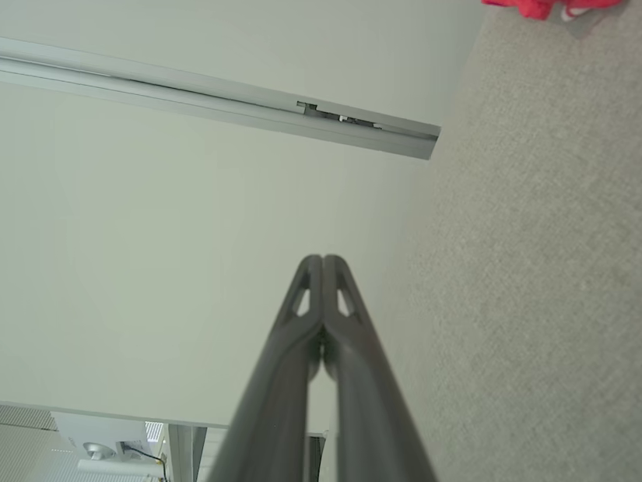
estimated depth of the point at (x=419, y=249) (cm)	37.6
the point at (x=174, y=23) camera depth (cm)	59.6
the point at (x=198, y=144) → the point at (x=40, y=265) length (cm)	47.8
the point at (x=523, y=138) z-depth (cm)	23.0
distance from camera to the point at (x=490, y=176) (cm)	26.1
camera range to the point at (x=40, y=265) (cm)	84.0
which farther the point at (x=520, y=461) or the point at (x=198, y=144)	point at (x=198, y=144)
